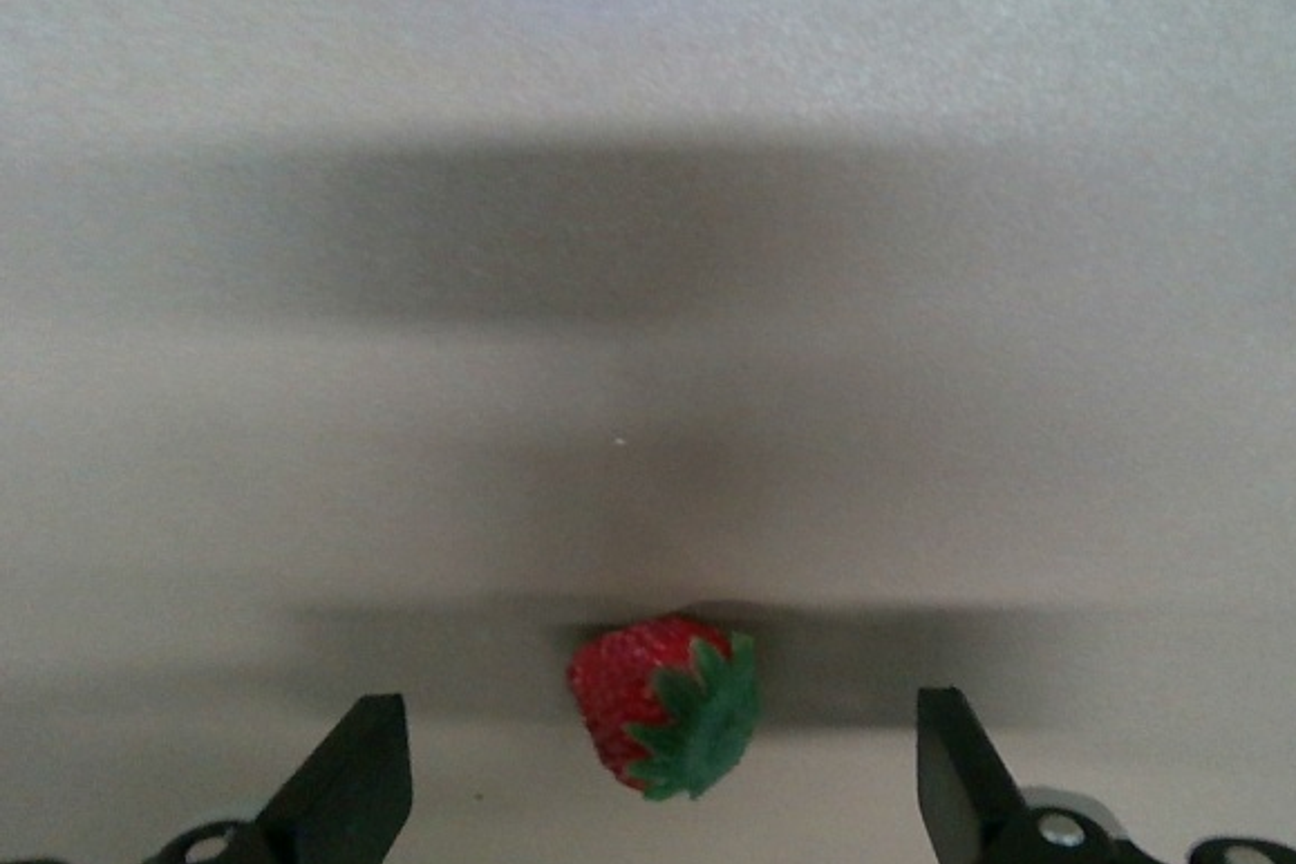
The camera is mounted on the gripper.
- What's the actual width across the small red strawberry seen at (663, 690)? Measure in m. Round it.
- 0.03 meters
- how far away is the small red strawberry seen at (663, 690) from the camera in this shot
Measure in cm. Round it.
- 15 centimeters
